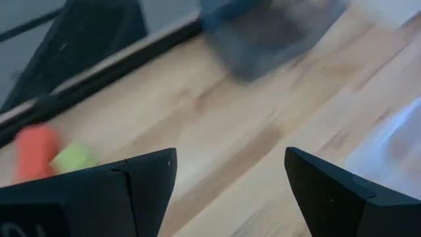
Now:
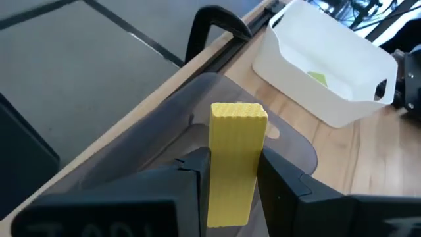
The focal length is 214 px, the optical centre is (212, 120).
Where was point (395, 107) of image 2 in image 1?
out of view
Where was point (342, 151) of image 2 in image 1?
[386, 44]
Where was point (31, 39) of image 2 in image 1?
out of view
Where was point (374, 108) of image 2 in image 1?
out of view
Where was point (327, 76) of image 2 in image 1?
out of view
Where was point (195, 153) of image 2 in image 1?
on the gripper
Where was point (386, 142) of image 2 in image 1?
out of view
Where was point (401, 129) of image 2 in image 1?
out of view
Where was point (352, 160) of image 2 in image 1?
[393, 51]
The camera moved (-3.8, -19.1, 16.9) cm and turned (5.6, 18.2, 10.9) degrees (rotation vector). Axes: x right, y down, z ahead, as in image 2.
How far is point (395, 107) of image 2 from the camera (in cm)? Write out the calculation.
In image 1: out of view, so can't triangulate
Estimated depth: about 40.8 cm
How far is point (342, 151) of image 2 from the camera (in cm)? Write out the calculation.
In image 1: (386, 44)
Lens distortion: small
With the camera's turn undone = (386, 44) rotated by (-5.6, -18.2, -10.9) degrees = (279, 57)
Disparity in y = 57 - 151 = -94 px
Pixels from centre = 57 - 120 = -63 px
Depth = (focal length * move down - pixels from centre * move ahead) / disparity = (214 * (-19.1) - (-63) * 16.9) / (-94) = (-4087.4 - (-1064.7)) / (-94) = -3022.7 / (-94) = 32.2 cm
